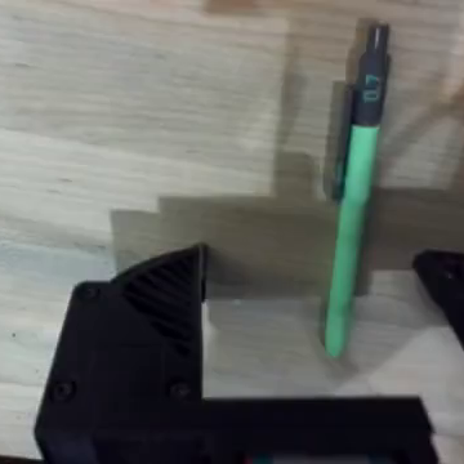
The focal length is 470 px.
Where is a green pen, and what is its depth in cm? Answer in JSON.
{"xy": [356, 166], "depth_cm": 18.4}
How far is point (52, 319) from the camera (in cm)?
22.8
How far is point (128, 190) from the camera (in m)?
0.198
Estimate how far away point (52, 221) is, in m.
0.205
